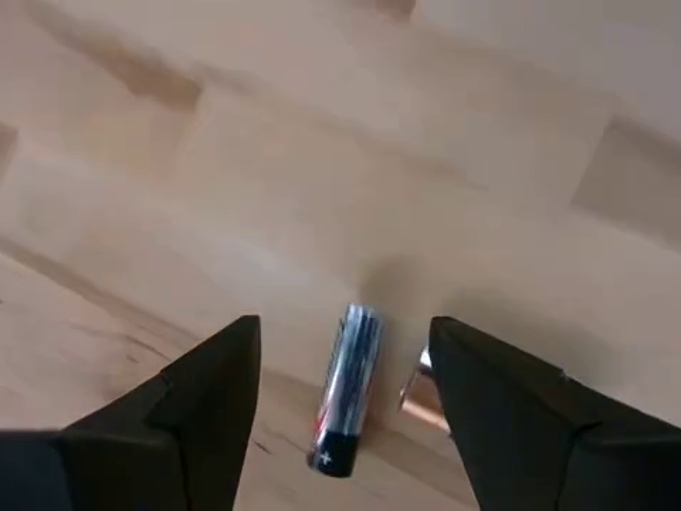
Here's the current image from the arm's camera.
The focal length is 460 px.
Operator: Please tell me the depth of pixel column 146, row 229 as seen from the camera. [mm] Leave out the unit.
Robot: 156
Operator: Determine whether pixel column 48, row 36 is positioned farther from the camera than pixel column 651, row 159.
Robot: Yes
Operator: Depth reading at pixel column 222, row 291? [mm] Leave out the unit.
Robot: 151
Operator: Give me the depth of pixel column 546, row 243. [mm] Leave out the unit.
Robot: 140
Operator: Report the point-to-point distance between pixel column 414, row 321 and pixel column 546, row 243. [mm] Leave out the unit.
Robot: 45
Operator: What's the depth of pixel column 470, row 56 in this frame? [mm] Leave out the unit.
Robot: 149
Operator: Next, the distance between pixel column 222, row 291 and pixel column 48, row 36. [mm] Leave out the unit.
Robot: 123
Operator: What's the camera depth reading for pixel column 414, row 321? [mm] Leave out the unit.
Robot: 142
